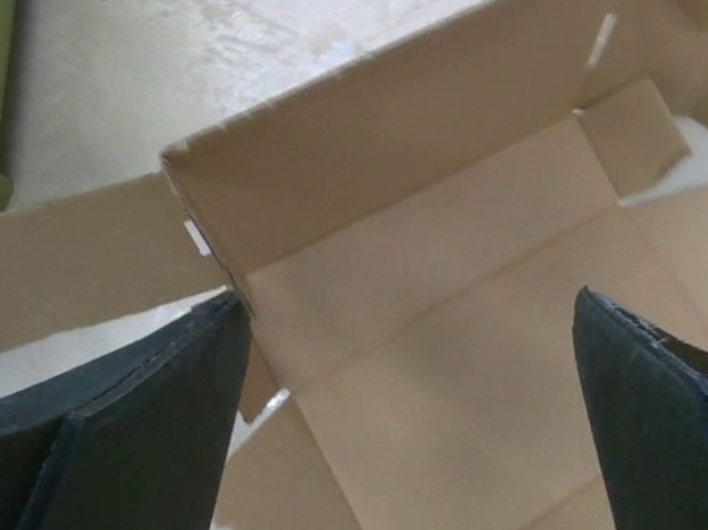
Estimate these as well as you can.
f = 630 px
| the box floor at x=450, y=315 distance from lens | 28.5 cm |
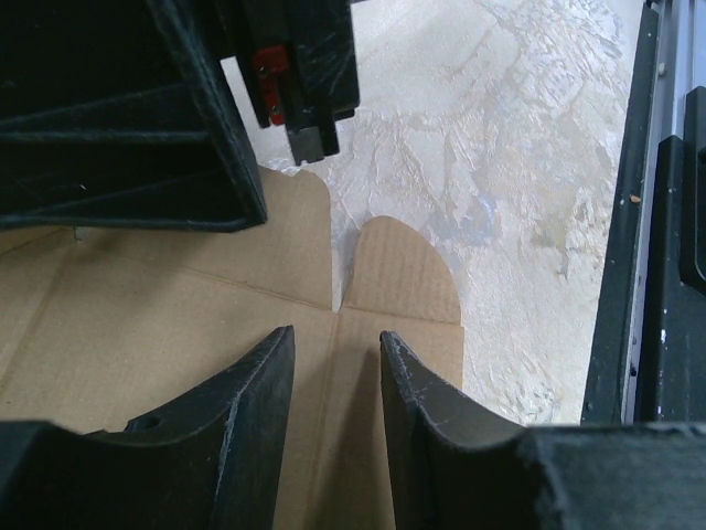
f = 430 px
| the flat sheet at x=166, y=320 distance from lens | 14.3 cm |
